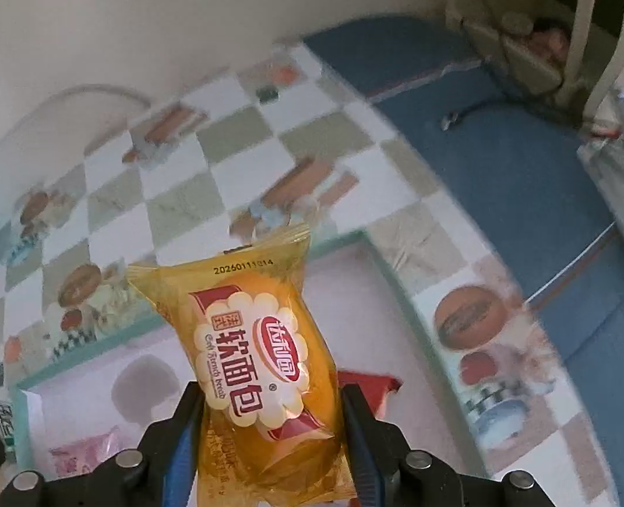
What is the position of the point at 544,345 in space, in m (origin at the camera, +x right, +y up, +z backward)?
(0.149, -0.052, -0.187)

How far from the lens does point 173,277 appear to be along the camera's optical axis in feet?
0.380

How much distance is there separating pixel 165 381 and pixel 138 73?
1.119 ft

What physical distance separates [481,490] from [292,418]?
5.5 cm

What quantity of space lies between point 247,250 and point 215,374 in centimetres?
5.0

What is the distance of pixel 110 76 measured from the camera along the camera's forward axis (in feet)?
1.068

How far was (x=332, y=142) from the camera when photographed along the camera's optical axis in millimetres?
290

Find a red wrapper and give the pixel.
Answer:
(365, 387)

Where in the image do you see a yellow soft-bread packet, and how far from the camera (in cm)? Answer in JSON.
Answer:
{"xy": [257, 370], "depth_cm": 9.5}

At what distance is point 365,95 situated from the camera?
1.043 ft

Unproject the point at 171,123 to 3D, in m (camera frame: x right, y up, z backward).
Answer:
(-0.145, 0.143, -0.344)

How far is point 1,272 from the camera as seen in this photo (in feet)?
0.976

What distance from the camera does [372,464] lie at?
0.074 metres

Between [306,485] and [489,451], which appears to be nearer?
[306,485]

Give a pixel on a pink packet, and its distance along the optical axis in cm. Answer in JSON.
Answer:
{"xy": [82, 454], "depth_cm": 16.0}

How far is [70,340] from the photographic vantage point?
238 mm

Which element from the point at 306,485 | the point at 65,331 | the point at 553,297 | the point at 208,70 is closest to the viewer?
the point at 306,485

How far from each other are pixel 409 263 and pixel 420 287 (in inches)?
0.72

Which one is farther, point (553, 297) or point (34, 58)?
point (34, 58)

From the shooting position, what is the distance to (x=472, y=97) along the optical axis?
0.302 metres
